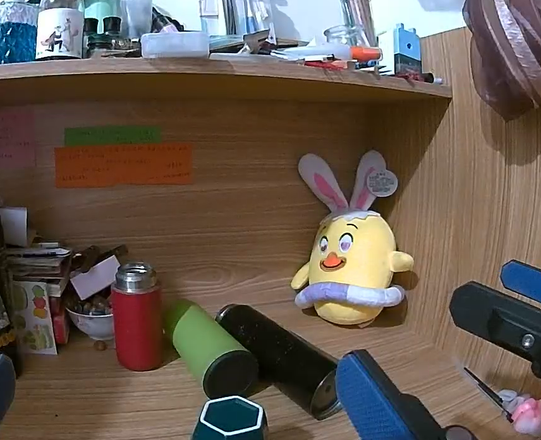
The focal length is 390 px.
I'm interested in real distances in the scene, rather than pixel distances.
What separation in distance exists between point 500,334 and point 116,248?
504 millimetres

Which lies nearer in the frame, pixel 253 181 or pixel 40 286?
pixel 40 286

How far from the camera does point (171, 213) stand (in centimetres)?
59.4

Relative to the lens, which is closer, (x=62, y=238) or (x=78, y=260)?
(x=78, y=260)

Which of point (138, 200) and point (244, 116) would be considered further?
point (244, 116)

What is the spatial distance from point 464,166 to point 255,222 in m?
0.350

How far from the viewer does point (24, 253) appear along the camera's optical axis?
417 mm

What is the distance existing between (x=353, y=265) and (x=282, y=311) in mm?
163

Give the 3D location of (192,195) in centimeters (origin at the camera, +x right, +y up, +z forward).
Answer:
(-12.2, 4.0, 60.3)

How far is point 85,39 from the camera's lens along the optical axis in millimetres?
368

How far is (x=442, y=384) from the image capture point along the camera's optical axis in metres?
0.439

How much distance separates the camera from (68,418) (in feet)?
1.055

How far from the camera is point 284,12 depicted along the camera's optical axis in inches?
24.88

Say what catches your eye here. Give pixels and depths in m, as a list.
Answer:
- black bottle (281,359): 0.402 m
- red flask (137,318): 0.421 m
- green bottle (208,346): 0.402 m
- yellow plush chick (351,270): 0.566 m

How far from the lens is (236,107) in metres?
0.605

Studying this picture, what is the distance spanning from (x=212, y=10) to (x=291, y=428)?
0.563 m

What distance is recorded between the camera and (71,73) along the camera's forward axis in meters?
0.311

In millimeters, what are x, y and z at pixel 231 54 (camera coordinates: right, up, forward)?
(-33, 172, 378)
